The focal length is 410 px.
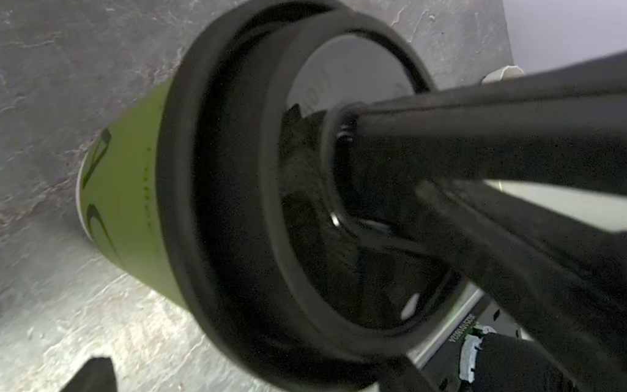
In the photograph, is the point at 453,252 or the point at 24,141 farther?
the point at 24,141

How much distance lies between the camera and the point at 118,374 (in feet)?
0.561

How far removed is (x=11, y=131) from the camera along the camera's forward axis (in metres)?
0.137

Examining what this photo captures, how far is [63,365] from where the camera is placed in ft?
0.505

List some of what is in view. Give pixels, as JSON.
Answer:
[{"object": "green paper cup", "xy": [133, 198]}]

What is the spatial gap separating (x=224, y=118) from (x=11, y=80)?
0.387ft

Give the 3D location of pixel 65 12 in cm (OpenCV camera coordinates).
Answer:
(-10.4, -7.2, 15.0)

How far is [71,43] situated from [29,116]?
3.4 cm

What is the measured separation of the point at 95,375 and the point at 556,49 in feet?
1.903

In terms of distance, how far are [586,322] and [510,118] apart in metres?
0.038

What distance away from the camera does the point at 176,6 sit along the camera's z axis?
19.0 centimetres

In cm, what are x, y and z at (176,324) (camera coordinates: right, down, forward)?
(-6.5, 5.5, 19.1)

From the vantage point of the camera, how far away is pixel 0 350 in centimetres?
13.7

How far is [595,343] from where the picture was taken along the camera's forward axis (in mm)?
84

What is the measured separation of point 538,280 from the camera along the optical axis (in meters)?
0.087

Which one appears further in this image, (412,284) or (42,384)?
(42,384)

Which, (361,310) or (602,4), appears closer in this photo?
(361,310)

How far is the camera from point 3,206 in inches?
5.37
